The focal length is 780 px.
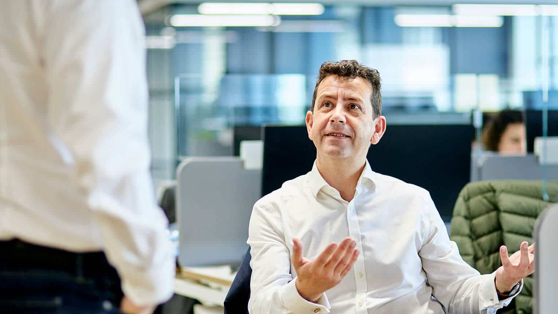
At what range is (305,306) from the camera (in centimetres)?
176

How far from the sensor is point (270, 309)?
1.83m

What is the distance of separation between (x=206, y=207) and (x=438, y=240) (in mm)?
1499

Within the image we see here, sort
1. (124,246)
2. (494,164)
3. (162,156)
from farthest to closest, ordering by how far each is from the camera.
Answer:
(162,156), (494,164), (124,246)

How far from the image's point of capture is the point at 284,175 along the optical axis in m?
3.03

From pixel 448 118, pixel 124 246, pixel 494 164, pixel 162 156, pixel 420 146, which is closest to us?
pixel 124 246

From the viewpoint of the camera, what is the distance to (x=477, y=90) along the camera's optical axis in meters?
9.15

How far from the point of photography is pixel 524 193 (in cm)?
258

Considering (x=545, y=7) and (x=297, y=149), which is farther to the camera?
(x=545, y=7)

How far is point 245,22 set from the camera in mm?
9777

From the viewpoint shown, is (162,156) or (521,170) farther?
(162,156)

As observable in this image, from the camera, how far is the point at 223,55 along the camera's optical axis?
9.89m

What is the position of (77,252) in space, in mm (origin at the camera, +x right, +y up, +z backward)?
(-300, -142, -1166)

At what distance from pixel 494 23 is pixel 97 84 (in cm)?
945

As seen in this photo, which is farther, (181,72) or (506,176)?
(181,72)

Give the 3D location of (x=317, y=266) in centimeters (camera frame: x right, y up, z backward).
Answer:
(8, -23, -163)

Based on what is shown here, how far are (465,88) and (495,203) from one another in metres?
7.31

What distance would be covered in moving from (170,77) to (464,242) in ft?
28.5

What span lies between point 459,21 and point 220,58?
119 inches

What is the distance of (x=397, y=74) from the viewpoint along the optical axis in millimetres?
9599

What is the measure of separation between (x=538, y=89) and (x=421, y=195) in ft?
22.9

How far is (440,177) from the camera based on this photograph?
3017mm

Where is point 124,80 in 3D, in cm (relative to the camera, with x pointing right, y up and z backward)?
(-23, 11, -115)
